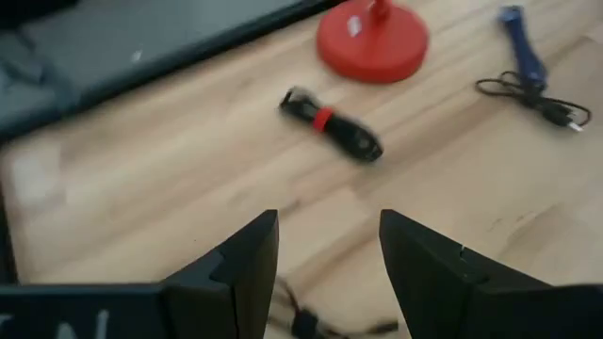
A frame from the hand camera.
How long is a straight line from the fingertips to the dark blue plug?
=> 42.2 cm
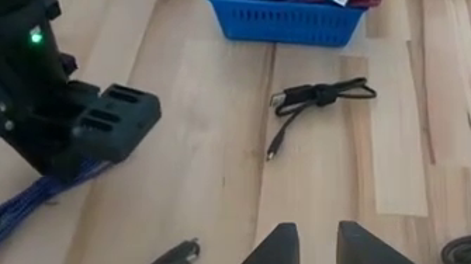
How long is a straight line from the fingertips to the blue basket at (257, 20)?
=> 36.7 cm
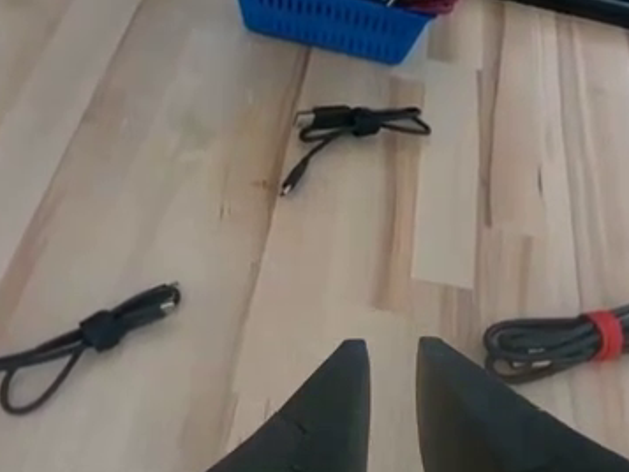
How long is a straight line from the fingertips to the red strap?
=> 27.2 cm
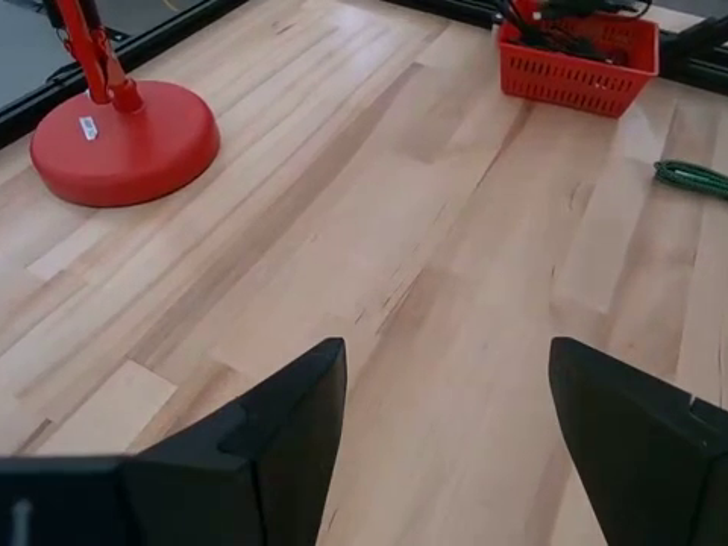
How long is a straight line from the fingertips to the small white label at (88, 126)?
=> 44.1 cm
